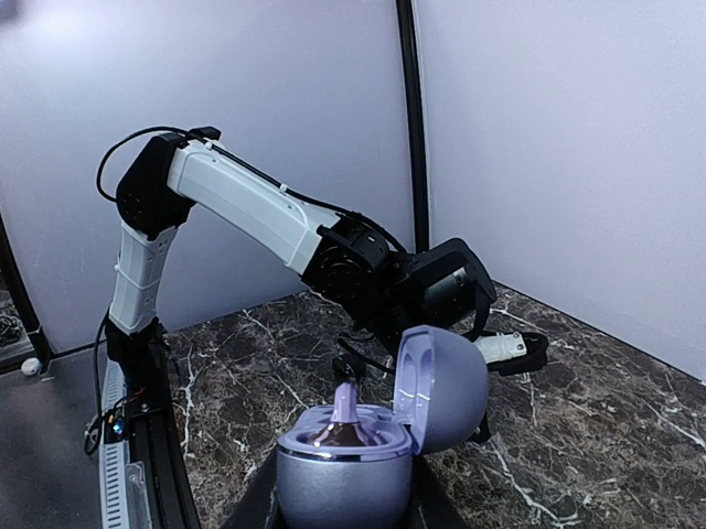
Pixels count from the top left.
camera to the point at (246, 280) distance pls
A: 30.8cm
B: 43.3cm
C: 60.8cm
D: 85.5cm
D: 85.5cm
Find the distance between the point at (73, 157) and the camera.
A: 60.0cm
B: 28.1cm
A: 60.0cm
How far back from the lens is the point at (94, 395)?
A: 95.0cm
B: 32.2cm
C: 55.3cm
C: 55.3cm
Camera distance of the point at (115, 358)?
A: 31.5cm
B: 51.6cm
B: 51.6cm
